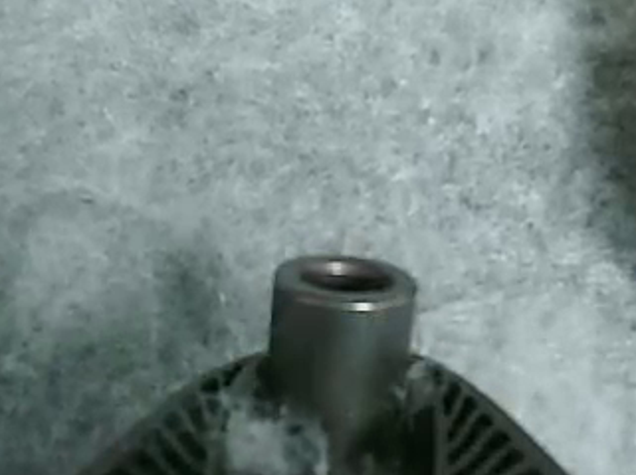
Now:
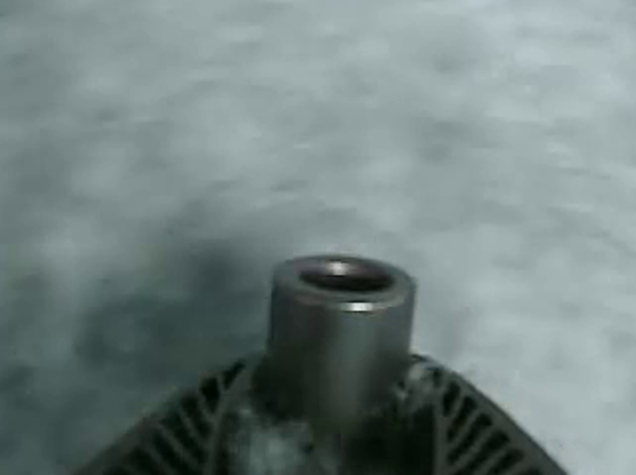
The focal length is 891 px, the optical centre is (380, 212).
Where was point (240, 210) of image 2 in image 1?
out of view
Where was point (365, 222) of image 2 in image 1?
[103, 189]
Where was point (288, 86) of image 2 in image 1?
[3, 63]
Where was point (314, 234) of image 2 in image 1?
[49, 211]
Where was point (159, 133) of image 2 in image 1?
out of view
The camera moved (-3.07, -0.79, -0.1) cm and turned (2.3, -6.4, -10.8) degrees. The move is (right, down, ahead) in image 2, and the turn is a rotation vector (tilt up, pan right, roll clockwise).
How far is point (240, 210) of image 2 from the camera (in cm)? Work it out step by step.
In image 1: out of view, so can't triangulate
Estimated depth: about 18.3 cm
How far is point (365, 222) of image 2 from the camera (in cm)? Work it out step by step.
In image 1: (103, 189)
Lens distortion: small
Corrected for the turn = (103, 189) rotated by (-2.3, 6.4, 10.8) degrees = (214, 184)
Parallax in x = 214 - 365 = -151 px
Pixels from centre = 214 - 380 = -166 px
Depth = (focal length * move right - pixels from centre * move ahead) / parallax = (891 * (-3.07) - (-166) * (-0.1)) / (-151) = (-2735.37 - 16.6) / (-151) = -2751.97 / (-151) = 18.2 cm
